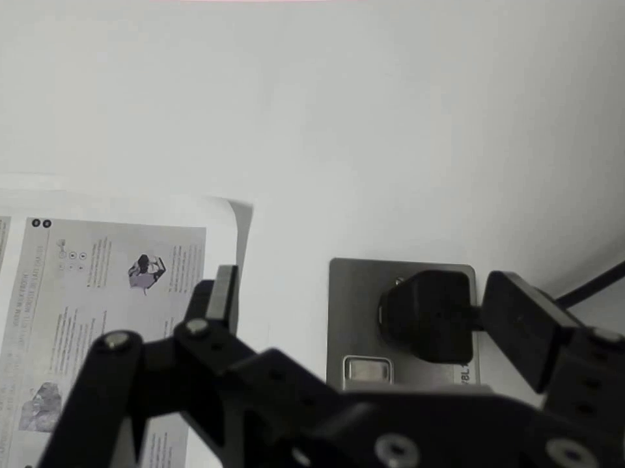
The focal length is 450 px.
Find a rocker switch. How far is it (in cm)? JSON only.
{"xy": [368, 369], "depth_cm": 25.9}
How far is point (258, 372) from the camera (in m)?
0.09
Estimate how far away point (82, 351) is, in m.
0.26
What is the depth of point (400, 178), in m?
0.29
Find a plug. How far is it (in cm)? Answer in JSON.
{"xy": [430, 318], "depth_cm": 23.7}
